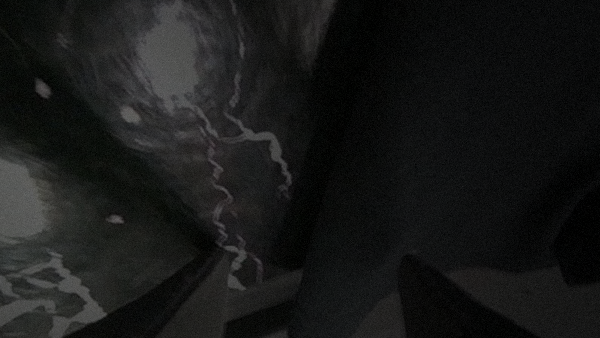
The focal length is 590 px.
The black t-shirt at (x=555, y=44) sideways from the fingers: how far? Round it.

right 0.05 m

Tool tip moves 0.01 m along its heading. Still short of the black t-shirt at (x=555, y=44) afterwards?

yes

